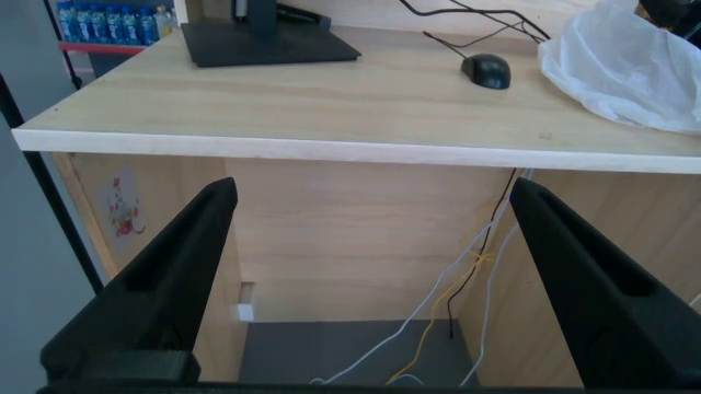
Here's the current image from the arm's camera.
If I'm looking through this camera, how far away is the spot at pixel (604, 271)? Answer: Roughly 0.093 m from the viewpoint.
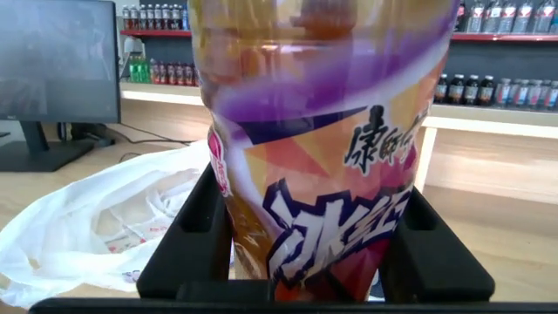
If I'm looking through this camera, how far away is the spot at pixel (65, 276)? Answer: Roughly 0.310 m from the viewpoint.
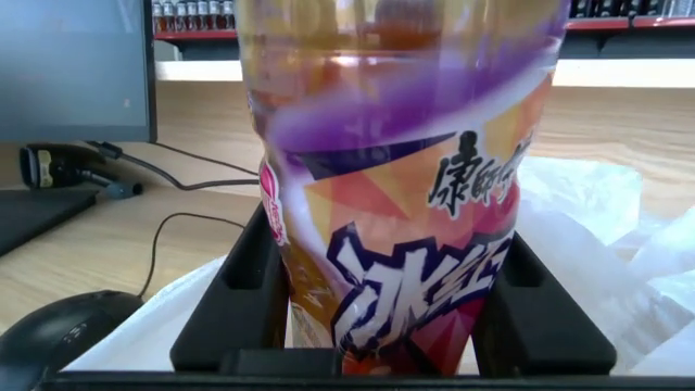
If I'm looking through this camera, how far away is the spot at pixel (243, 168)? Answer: Roughly 0.479 m from the viewpoint.
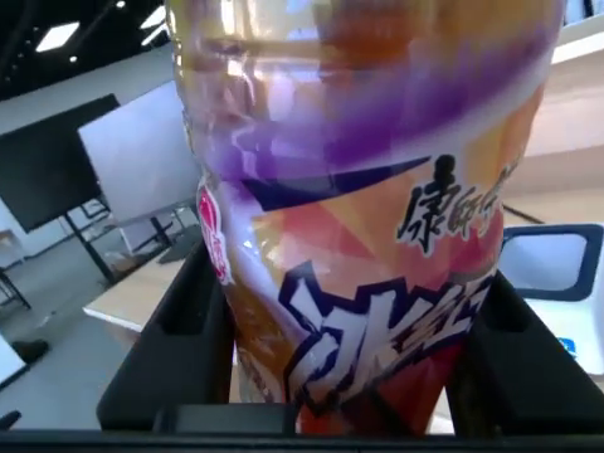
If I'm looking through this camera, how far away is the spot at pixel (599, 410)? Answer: Roughly 0.066 m from the viewpoint.
